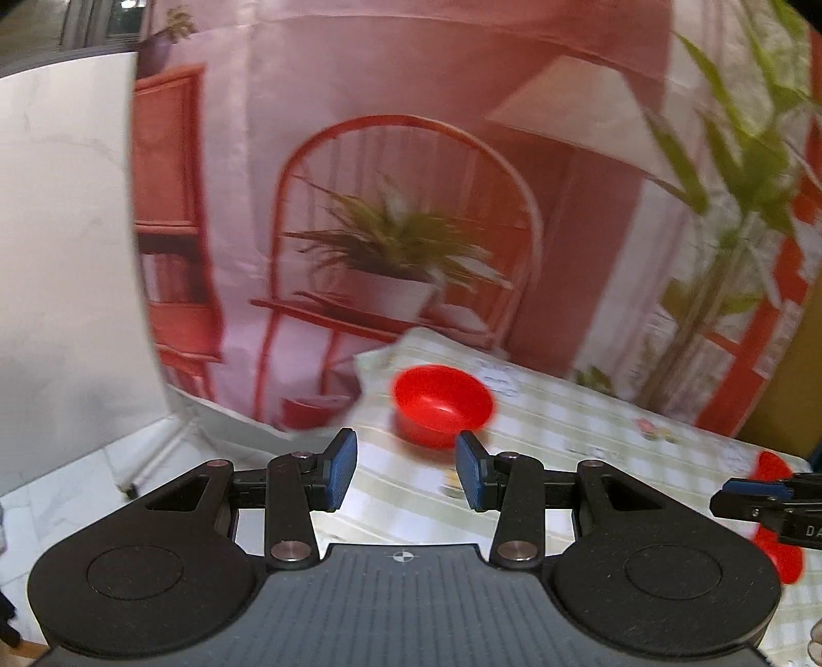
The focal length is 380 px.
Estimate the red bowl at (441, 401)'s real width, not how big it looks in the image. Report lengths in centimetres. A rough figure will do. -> Around 11 cm, I'd say.
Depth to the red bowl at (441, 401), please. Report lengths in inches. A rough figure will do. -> Close to 18 in.
